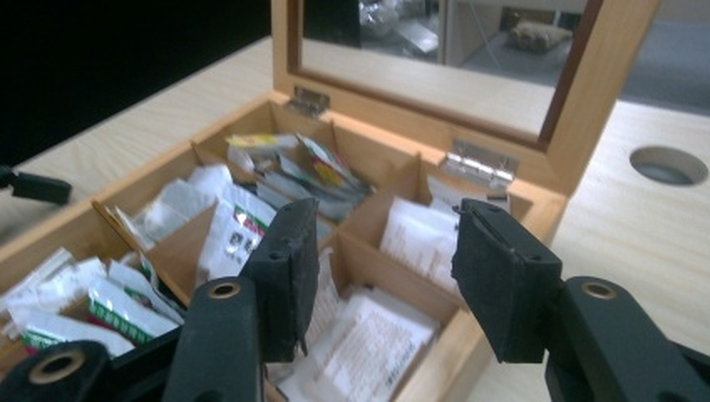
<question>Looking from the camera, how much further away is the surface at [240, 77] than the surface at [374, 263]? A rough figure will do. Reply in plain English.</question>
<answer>Measured from the camera, the surface at [240, 77] sits behind the surface at [374, 263] by 314 millimetres.</answer>
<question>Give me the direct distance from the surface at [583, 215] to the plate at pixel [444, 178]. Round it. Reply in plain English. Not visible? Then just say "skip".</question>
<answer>skip</answer>
